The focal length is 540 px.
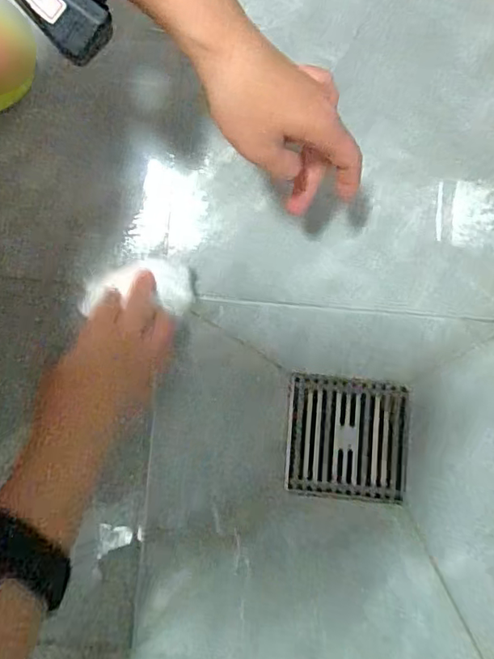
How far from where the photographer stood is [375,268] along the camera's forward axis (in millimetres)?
469

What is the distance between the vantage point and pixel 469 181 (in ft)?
1.494

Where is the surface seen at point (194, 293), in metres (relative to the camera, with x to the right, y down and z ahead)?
(-0.046, -0.036, 0.470)

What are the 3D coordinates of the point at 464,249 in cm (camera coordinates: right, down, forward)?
(18.3, -7.2, 46.5)

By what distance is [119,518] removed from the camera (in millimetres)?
491

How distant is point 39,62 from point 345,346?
1.212 feet

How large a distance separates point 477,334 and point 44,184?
39.8cm

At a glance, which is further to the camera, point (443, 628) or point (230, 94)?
point (443, 628)

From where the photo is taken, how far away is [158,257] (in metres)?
0.466

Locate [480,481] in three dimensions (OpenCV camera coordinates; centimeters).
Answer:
(19.1, 11.7, 49.0)

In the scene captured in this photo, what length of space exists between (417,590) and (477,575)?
0.164 feet

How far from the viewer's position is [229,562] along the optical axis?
501 millimetres

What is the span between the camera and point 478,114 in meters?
0.446

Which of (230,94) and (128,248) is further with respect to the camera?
(128,248)

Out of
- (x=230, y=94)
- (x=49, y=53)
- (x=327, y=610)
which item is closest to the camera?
(x=230, y=94)

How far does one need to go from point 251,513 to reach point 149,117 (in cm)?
35.5

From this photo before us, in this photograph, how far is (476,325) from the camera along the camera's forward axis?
472 mm

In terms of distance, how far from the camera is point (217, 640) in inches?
19.92

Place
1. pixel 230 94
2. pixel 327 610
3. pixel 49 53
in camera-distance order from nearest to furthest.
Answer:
1. pixel 230 94
2. pixel 49 53
3. pixel 327 610

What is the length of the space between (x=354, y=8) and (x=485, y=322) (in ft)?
0.959

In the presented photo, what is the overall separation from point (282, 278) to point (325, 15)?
23.5 cm

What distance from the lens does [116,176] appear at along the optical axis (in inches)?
18.23

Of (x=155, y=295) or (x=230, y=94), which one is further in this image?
(x=155, y=295)
